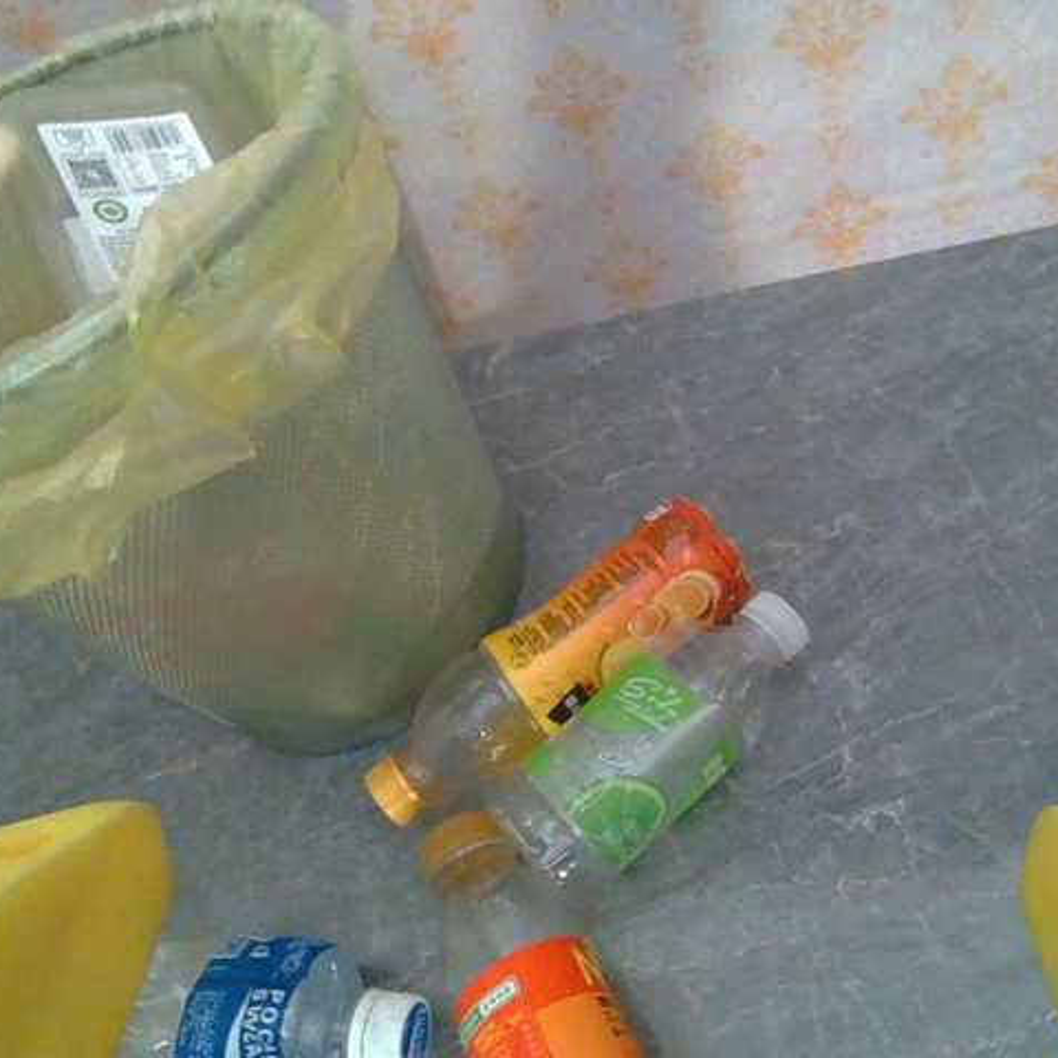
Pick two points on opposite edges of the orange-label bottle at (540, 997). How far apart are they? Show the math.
Real size ≈ 5.7 cm
Endpoints: (459, 997), (611, 997)
Apparent size = 611 − 459 = 152 px
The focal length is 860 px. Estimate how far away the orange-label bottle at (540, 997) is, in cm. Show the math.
Distance = focal length × real size ÷ apparent size = 860 × 5.7 ÷ 152 = 32.2 cm
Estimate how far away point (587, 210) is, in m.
0.556
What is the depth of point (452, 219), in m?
0.563
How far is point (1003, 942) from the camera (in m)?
0.331
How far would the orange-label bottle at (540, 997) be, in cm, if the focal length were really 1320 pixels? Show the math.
Distance = focal length × real size ÷ apparent size = 1320 × 5.7 ÷ 152 = 49.5 cm
